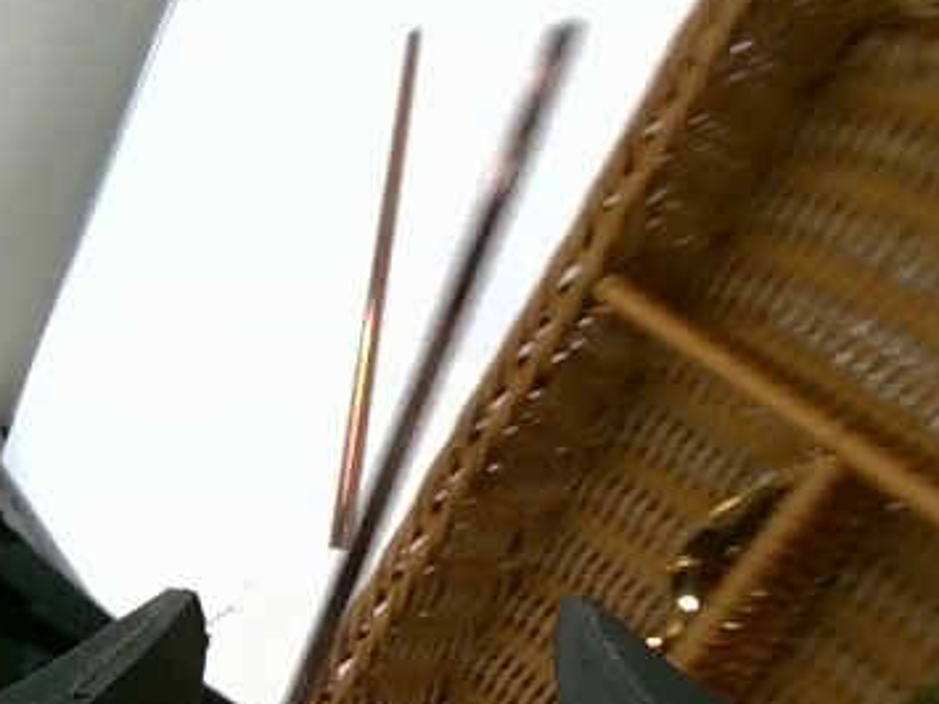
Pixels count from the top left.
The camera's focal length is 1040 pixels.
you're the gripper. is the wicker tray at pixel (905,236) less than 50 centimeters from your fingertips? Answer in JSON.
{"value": true}

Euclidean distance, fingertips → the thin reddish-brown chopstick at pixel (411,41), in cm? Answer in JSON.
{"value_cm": 37}

